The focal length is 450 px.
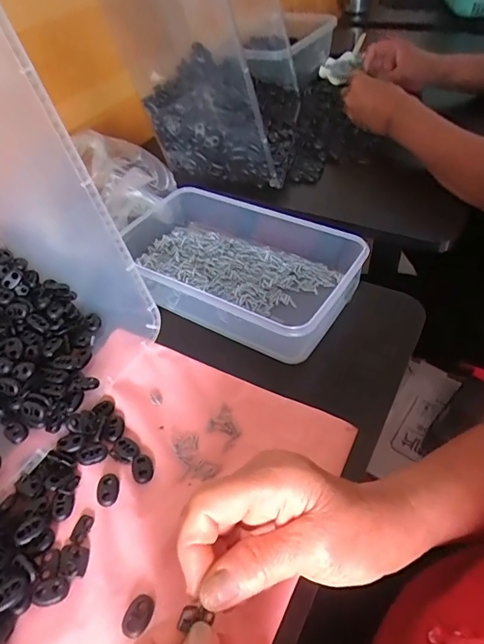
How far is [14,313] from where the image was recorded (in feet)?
1.282

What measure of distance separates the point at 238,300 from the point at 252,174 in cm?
19.9

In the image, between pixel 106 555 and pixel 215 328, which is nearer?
pixel 106 555

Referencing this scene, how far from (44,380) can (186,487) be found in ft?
0.469

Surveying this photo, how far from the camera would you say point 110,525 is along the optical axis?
299 mm

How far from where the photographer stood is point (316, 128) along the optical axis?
654 mm

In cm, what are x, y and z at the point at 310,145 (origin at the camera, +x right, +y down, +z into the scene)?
(9.5, -24.7, 62.4)

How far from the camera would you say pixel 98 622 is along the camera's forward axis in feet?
0.867

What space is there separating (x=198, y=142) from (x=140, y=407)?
33.5 centimetres

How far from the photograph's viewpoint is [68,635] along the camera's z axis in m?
0.261

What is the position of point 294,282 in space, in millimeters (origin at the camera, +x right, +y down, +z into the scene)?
(52, -39, 445)

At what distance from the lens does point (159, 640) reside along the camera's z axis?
0.690 ft

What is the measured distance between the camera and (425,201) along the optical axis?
22.30 inches

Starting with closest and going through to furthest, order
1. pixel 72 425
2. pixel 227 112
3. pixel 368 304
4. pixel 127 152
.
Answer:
pixel 72 425, pixel 368 304, pixel 127 152, pixel 227 112

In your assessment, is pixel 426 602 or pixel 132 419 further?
pixel 132 419

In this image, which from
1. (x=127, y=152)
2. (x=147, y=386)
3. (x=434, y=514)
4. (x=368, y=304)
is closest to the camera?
(x=434, y=514)

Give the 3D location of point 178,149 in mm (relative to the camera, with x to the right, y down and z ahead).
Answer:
(-79, -213, 551)

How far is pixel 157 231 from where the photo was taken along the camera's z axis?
1.642 feet

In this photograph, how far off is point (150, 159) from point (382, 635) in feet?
1.715

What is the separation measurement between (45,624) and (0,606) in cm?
2.8

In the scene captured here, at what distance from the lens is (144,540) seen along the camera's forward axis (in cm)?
29.0

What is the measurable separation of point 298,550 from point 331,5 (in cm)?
126.5
